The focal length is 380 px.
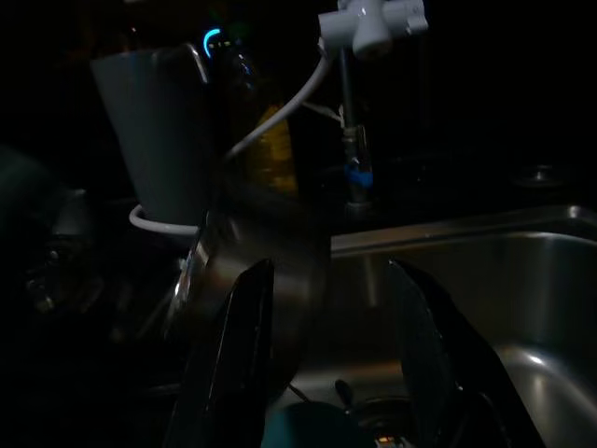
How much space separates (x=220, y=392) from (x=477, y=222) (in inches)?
18.44

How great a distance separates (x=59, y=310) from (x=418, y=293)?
1.185ft

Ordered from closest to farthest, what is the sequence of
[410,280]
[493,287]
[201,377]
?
1. [201,377]
2. [410,280]
3. [493,287]

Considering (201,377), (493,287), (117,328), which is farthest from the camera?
(493,287)

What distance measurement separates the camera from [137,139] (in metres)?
0.444

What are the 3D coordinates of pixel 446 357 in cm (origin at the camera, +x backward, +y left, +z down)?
(-7.4, -2.9, 2.8)

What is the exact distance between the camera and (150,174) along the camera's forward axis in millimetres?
458

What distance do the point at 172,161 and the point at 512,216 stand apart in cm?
42.2

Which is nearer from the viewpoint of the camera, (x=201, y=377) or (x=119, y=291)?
(x=201, y=377)

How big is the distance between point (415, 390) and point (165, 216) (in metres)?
0.437

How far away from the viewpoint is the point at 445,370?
0.240 ft

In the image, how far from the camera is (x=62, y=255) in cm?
42.1

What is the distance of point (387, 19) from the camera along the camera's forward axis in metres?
0.291

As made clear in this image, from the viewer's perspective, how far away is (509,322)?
1.542 ft

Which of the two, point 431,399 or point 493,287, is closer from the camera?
point 431,399

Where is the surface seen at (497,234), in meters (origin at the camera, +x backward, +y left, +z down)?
(-0.454, -0.239, 0.023)

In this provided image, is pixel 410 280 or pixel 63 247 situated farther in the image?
pixel 63 247

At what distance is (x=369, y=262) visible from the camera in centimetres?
46.8

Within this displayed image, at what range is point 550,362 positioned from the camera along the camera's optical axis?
452 mm

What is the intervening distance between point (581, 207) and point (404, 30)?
0.331 meters

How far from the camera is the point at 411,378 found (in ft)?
0.286

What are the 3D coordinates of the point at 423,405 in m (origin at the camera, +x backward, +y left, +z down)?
(-0.079, -0.026, 0.040)

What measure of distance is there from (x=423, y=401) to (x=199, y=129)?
43.5 centimetres
